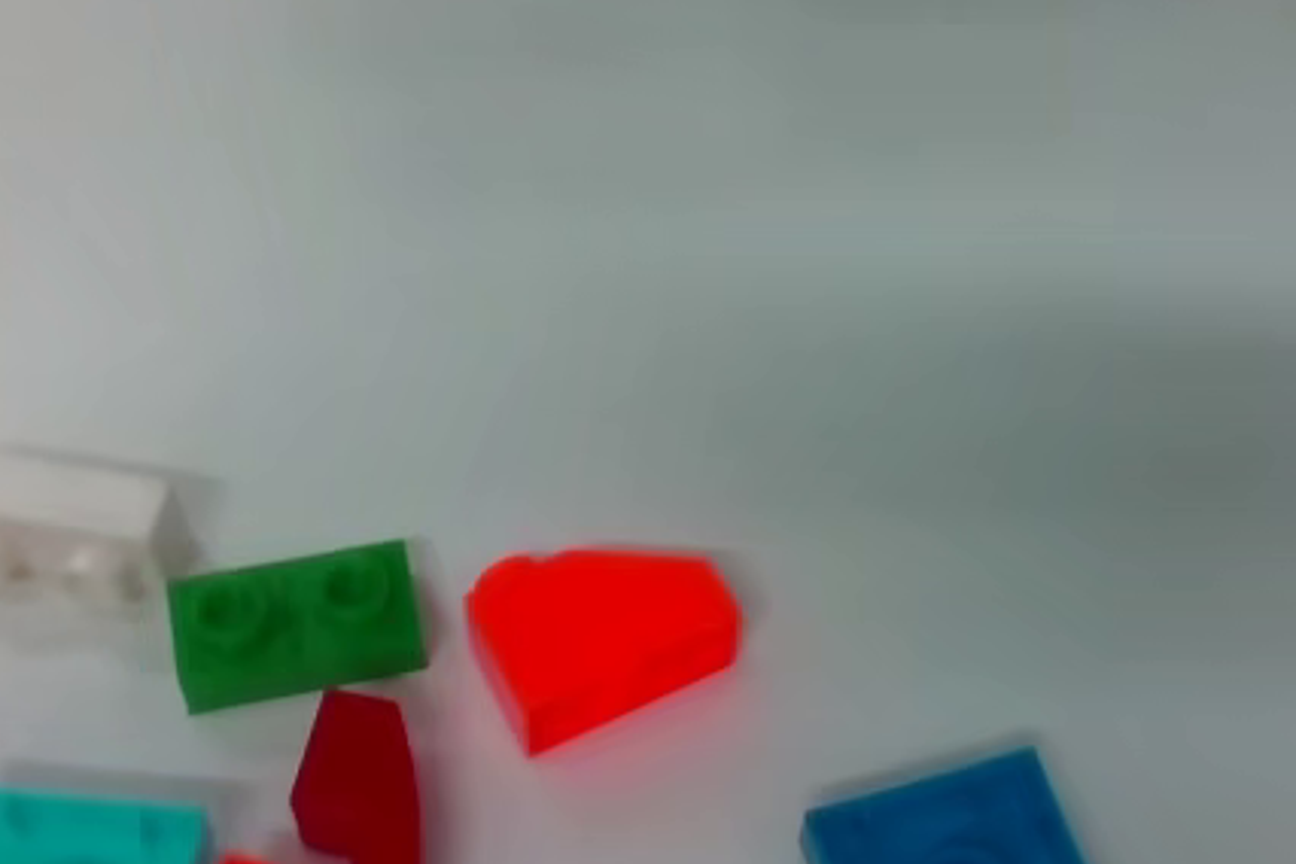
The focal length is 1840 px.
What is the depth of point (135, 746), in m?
0.235
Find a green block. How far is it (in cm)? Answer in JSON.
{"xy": [314, 622], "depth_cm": 23.6}
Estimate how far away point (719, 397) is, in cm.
26.9
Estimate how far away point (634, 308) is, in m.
0.276
